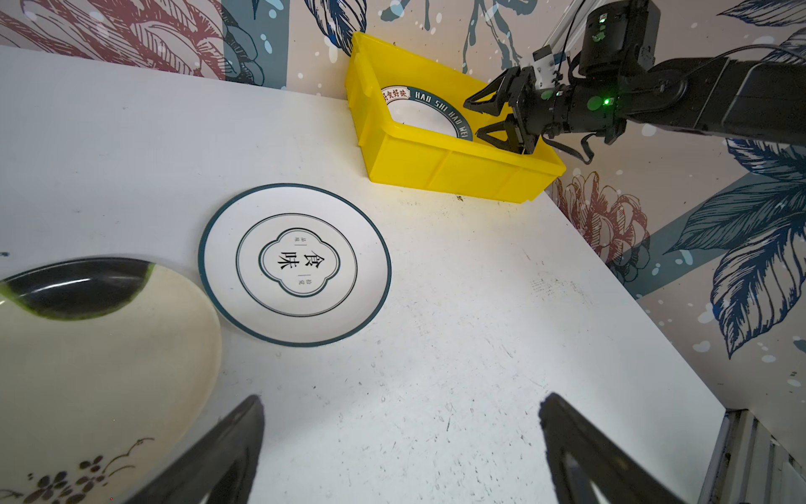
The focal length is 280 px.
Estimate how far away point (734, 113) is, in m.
0.251
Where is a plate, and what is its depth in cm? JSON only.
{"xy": [295, 265], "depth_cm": 29.3}
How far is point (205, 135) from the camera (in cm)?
34.1
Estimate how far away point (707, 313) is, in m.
0.513
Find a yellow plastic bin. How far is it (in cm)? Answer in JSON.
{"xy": [415, 158], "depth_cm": 39.6}
